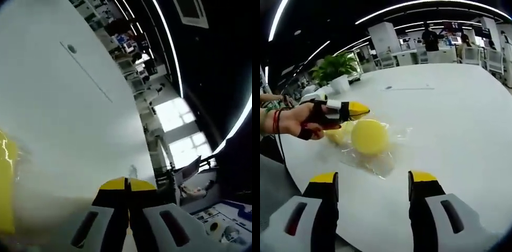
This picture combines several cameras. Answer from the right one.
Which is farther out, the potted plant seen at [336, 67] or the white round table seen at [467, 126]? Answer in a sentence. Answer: That would be the potted plant.
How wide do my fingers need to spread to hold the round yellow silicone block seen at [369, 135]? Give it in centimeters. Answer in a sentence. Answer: I'd say 8.0 cm.
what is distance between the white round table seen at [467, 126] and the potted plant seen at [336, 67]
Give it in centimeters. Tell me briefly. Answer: Looks like 84.0 cm.
